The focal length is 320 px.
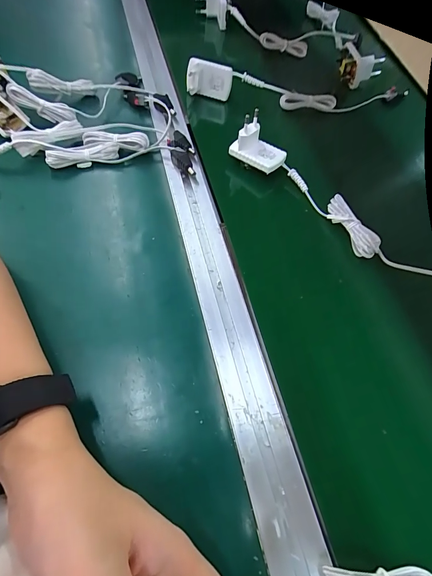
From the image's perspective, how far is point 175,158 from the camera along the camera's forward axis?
36.5 cm

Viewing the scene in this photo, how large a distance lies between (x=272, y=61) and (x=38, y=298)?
0.564 metres

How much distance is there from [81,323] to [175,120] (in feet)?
0.940

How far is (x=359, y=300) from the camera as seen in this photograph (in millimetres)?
434

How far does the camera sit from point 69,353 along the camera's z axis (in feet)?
0.847

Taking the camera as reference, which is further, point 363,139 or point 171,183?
point 363,139

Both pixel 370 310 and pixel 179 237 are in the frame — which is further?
pixel 370 310

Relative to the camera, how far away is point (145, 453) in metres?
0.235

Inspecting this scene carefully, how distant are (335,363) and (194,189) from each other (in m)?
0.317

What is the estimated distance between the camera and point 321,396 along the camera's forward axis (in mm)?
483

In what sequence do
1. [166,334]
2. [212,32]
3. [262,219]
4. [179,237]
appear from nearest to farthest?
1. [166,334]
2. [179,237]
3. [262,219]
4. [212,32]

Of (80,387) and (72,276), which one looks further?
(72,276)

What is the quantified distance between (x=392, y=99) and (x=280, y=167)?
0.257 meters

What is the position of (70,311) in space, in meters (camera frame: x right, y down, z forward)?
(-0.124, 0.020, 0.275)

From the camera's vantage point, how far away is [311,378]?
1.586 ft

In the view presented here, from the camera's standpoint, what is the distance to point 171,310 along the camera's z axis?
0.286 metres

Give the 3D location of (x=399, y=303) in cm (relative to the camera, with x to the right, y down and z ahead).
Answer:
(23.8, 2.0, 42.0)

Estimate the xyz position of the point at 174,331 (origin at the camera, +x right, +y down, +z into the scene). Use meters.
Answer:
(-0.036, 0.037, 0.277)

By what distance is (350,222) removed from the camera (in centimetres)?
33.3

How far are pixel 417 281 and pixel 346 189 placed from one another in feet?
0.887

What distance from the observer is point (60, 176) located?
36.1 centimetres

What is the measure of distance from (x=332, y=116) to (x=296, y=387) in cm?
40.3

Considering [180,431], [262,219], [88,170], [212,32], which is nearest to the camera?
[180,431]
